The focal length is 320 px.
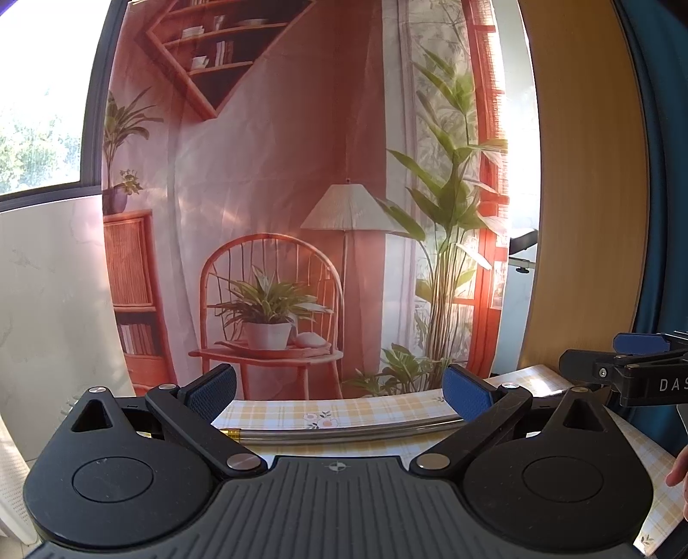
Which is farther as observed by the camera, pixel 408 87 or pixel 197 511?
pixel 408 87

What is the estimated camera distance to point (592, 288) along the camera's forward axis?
2.061 ft

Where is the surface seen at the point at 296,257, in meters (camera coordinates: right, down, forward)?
(-0.111, -0.089, 0.852)

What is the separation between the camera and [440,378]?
3.130 feet

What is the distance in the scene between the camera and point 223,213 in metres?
0.808

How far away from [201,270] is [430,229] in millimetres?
647

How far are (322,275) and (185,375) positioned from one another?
54.1cm

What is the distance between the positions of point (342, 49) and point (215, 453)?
95.1cm

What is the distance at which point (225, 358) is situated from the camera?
3.028 feet

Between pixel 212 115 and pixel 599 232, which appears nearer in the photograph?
pixel 599 232

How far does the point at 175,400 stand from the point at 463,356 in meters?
0.982

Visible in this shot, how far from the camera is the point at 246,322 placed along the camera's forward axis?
894 millimetres

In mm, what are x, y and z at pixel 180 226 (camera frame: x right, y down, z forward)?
(-436, -177, 807)

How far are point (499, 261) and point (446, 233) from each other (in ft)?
0.644

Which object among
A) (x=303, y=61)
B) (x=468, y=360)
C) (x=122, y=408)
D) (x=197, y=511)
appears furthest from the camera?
(x=468, y=360)

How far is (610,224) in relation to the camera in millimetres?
565

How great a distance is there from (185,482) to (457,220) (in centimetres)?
90.7

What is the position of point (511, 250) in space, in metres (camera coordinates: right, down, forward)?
(0.610, -0.140, 1.013)

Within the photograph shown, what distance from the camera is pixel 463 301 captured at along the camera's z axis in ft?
2.972

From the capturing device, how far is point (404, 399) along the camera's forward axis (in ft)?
2.125

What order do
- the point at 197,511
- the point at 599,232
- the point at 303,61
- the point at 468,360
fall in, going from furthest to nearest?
the point at 468,360 → the point at 303,61 → the point at 599,232 → the point at 197,511

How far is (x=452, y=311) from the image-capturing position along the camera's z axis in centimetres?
91.2

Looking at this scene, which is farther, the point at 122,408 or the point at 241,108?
the point at 241,108
